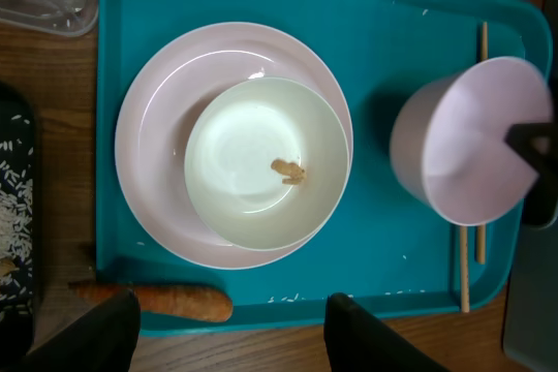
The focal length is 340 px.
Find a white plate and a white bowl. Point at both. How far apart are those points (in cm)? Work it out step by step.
White plate: at (226, 53), depth ≈ 24.4 cm
White bowl: at (268, 122), depth ≈ 26.8 cm
Offset in the image plane ≈ 5.6 cm
Depth offset = 26.8 - 24.4 = 2.4 cm
Total distance = sqrt(offset in the image plane^2 + depth offset^2) = sqrt(5.6^2 + 2.4^2) = 6.1 cm
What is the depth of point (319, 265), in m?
0.31
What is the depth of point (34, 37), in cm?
23.0
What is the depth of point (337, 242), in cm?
31.2
